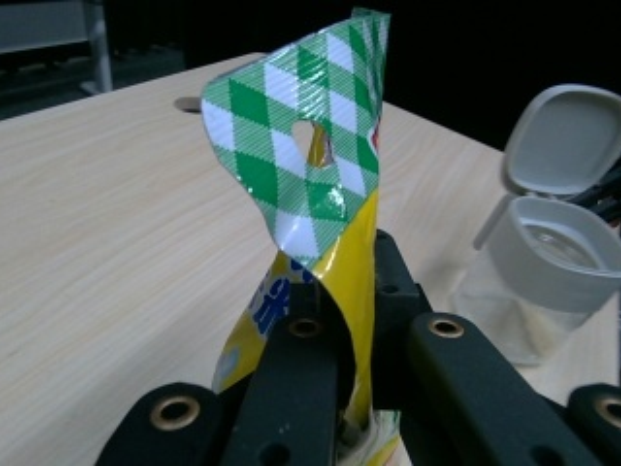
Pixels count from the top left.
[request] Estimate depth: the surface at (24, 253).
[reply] 31.0 cm.
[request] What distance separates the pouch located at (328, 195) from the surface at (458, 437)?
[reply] 4.0 cm.
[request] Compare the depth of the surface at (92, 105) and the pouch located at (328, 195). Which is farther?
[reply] The surface at (92, 105).
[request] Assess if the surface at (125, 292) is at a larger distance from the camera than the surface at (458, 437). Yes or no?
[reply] Yes.
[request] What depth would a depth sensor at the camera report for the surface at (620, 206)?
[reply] 37.7 cm.
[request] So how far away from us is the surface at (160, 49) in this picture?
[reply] 250.8 cm.
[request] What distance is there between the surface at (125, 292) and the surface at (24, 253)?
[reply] 8.4 cm.
